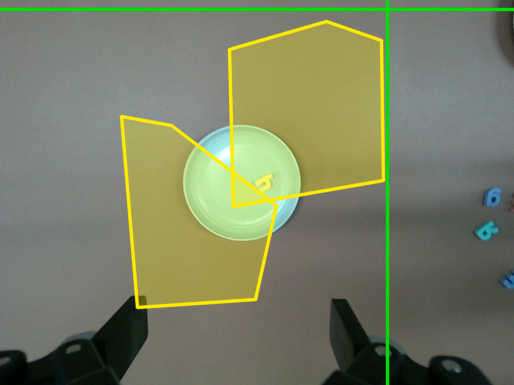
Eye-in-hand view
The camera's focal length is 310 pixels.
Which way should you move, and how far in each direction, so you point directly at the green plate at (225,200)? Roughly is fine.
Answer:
left: 5 centimeters, up: 2 centimeters
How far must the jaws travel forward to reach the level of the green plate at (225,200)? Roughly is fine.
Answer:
40 centimeters
